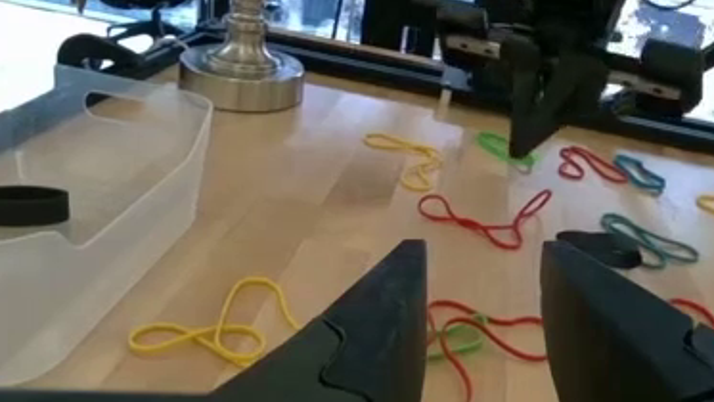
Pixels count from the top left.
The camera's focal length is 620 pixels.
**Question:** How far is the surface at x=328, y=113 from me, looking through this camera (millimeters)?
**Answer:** 637 millimeters

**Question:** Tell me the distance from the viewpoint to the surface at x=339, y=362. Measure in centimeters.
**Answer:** 6 centimeters

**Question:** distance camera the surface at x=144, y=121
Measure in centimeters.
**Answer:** 51 centimeters

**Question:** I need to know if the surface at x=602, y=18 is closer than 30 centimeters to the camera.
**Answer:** no

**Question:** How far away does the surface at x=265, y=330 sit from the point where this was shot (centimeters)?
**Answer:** 34 centimeters

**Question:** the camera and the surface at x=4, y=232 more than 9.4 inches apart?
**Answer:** yes

